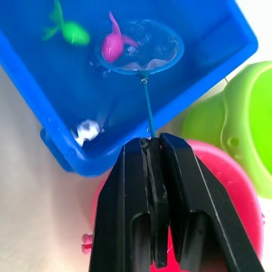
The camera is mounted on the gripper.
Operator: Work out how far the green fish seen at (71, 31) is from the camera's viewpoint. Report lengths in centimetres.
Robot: approximately 18.3cm
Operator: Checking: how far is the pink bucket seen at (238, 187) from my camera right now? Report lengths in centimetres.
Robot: approximately 17.5cm
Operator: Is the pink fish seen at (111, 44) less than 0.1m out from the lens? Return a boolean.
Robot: false
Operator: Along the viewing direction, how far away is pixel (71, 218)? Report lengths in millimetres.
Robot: approximately 187mm
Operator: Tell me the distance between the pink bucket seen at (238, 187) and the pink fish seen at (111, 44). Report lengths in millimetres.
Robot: approximately 153mm
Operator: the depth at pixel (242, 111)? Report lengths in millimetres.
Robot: approximately 171mm
